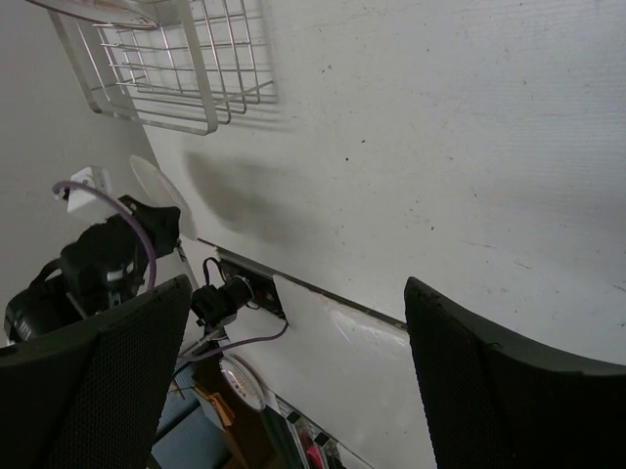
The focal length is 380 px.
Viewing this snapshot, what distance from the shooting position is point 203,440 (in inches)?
168.27

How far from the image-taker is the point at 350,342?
663 mm

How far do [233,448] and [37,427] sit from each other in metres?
4.99

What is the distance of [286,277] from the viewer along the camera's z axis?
720 millimetres

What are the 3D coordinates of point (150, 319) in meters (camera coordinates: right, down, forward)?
(-0.047, 0.023, 0.111)

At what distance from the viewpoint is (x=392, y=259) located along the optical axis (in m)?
0.49

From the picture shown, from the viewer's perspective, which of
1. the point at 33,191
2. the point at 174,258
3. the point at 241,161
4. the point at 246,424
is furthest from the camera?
the point at 246,424

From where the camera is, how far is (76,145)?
82.7 centimetres

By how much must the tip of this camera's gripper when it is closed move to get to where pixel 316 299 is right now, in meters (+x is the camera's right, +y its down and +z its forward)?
(0.012, 0.087, 0.523)

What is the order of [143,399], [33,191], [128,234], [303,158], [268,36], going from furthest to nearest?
[33,191] → [303,158] → [268,36] → [128,234] → [143,399]

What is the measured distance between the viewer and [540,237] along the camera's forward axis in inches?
13.60

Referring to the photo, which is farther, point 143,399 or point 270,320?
point 270,320

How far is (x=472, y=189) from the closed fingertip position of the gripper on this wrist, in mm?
280

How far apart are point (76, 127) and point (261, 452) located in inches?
176.55

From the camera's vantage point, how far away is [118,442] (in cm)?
9.4

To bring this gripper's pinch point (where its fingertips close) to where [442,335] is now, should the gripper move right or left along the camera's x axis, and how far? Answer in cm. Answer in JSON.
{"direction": "right", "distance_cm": 4.2}

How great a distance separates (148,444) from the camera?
0.364 ft

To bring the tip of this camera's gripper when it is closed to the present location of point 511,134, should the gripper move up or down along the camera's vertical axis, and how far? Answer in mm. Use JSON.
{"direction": "up", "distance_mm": 106}

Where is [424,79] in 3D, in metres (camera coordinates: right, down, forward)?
(0.102, -0.147, 0.348)

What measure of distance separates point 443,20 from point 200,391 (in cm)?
412.7

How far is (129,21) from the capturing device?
0.60 meters

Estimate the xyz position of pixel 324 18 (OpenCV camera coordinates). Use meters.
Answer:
(0.011, -0.228, 0.390)

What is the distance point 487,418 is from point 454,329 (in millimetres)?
23

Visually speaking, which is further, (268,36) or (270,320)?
(270,320)

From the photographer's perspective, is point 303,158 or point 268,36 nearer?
point 268,36

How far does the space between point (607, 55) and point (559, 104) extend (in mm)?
40

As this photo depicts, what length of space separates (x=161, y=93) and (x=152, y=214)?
0.30m
